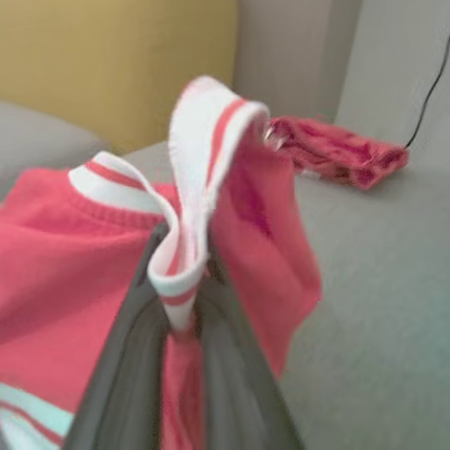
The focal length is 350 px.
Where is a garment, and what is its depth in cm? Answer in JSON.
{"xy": [347, 158], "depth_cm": 35.8}
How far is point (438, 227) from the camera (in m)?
0.330
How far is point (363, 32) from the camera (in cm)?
88.5
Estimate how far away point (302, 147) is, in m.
0.384
